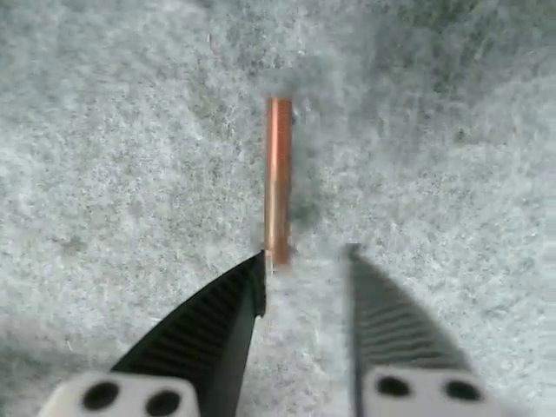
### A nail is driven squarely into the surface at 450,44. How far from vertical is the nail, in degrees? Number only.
0

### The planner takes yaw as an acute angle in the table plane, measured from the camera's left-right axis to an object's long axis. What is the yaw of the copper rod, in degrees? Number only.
89

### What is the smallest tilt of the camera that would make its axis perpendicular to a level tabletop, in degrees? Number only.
29

